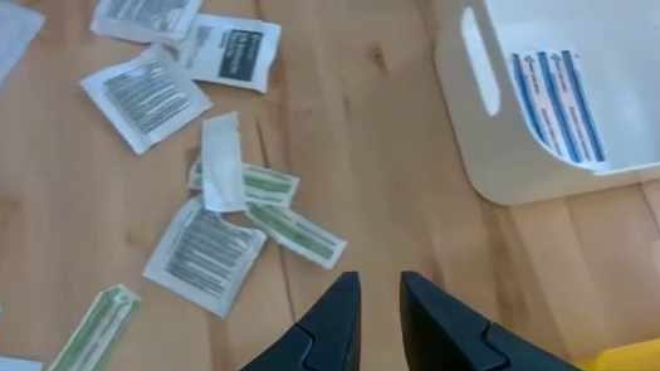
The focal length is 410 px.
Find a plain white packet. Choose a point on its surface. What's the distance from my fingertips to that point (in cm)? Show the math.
Where the fingertips would meet: at (389, 293), depth ≈ 10.9 cm
Plain white packet: at (228, 48), depth ≈ 25.3 cm
Forward = object depth - fingertip depth = 25.3 - 10.9 = 14.4 cm
Right of the fingertips ≈ -8.6 cm
Down from the fingertips ≈ -12.7 cm
Total distance = √(forward² + right² + down²) = √(14.4² + (-8.6)² + (-12.7)²) = 21.0 cm
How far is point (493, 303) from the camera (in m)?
0.23
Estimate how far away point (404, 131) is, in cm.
25.3
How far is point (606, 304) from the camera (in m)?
0.24
